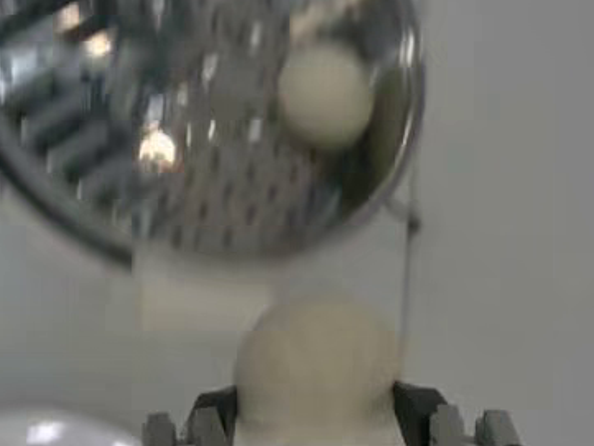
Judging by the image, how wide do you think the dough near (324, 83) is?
Roughly 2.5 inches.
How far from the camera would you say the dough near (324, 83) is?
Roughly 14.6 inches.
